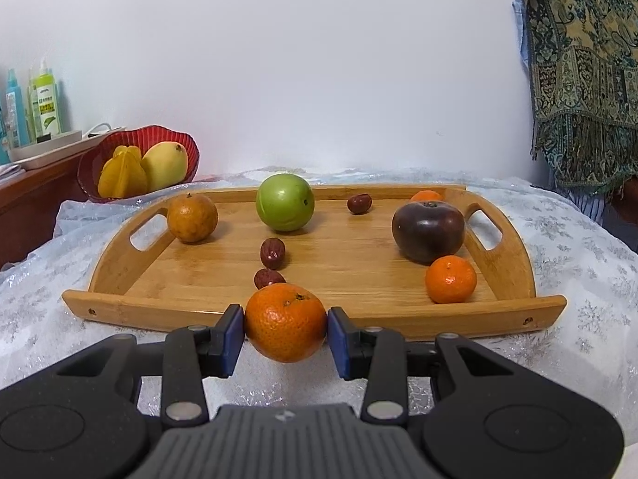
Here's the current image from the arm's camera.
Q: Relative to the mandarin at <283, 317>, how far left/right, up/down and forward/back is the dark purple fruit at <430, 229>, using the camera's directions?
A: 116 mm right; 35 mm up; 127 mm forward
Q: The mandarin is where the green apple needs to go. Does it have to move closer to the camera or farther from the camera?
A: closer
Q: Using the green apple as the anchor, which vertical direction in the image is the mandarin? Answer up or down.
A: down
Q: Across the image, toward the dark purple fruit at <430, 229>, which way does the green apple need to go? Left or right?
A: right
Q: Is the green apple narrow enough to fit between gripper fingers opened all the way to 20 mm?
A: no
